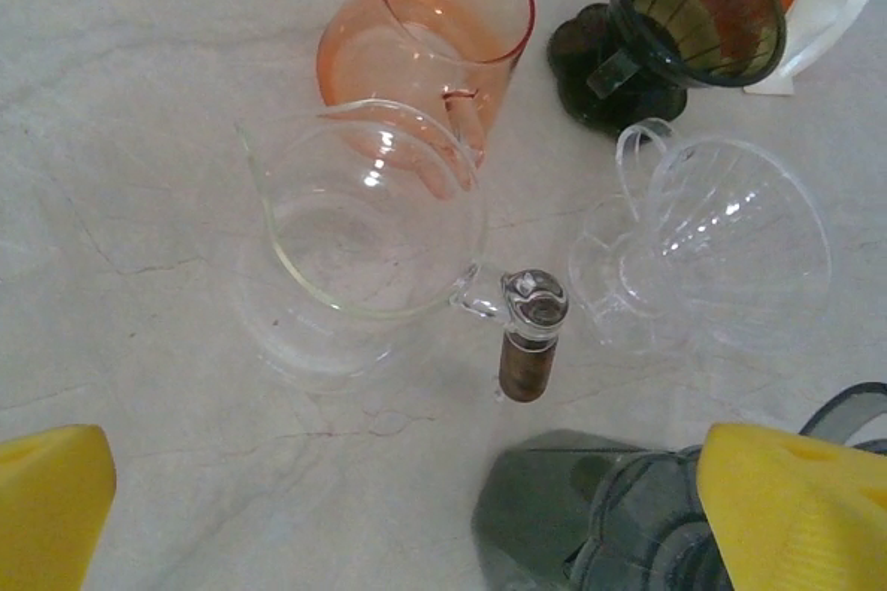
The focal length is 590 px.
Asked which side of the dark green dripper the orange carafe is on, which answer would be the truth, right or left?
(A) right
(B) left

B

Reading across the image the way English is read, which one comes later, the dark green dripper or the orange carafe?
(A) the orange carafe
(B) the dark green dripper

B

